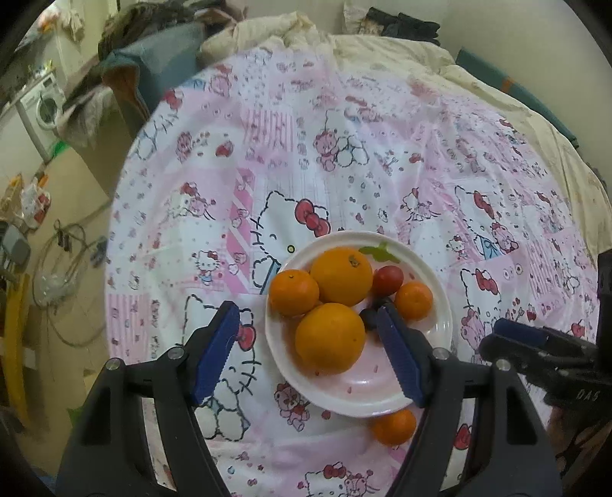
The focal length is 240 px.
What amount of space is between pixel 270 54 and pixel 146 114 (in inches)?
15.27

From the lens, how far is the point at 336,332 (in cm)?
18.0

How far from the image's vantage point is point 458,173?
0.363m

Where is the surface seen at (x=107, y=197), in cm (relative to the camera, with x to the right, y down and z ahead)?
(-74.1, -17.6, 62.6)

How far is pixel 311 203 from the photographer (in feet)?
0.986

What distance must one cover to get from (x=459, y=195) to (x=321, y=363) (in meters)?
0.349

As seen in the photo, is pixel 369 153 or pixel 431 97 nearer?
pixel 369 153

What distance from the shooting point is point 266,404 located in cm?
18.0

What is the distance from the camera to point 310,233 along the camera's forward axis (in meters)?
0.281

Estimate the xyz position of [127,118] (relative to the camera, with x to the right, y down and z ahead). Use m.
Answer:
(-0.295, -0.208, 0.260)

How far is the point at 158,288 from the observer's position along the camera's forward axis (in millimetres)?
214

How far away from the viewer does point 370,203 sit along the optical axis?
30.1 cm

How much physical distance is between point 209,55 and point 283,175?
20.43 inches

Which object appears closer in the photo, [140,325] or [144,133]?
[140,325]

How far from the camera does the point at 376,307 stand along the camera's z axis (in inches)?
9.31

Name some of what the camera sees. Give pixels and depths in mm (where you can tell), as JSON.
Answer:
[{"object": "washing machine", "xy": [41, 107]}, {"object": "bedsheet", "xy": [344, 152], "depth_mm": 333}, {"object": "crumpled cream quilt", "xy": [290, 34]}]

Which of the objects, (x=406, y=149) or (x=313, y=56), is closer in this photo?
(x=406, y=149)

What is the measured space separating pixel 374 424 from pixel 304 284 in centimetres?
15.6
